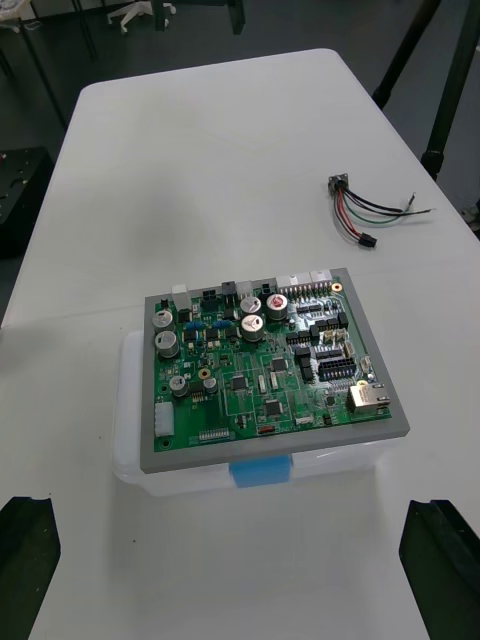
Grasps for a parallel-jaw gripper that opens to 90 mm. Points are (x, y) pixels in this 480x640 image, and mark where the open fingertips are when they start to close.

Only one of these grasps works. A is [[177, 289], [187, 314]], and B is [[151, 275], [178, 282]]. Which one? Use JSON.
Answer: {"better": "A", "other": "misses"}

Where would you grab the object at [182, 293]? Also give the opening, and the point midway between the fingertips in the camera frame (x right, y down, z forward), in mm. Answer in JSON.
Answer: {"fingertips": [[168, 297], [197, 306]], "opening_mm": 30, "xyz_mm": [-46, -17, 353]}

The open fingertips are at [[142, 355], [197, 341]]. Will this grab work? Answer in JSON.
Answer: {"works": true}

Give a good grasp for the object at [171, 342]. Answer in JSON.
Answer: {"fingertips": [[147, 358], [191, 338]]}

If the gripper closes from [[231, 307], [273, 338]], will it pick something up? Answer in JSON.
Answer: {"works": true}

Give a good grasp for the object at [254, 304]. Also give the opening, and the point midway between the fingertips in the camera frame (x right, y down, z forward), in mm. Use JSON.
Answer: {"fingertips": [[237, 296], [269, 352]], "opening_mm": 65, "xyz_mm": [15, 1, 334]}

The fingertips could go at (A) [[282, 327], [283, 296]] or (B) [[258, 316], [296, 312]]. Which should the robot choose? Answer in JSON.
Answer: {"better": "A", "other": "blocked"}

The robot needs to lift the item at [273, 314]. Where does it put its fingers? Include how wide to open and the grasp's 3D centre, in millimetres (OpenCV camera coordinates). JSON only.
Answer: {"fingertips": [[281, 336], [284, 288]], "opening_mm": 52, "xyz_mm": [42, -8, 337]}

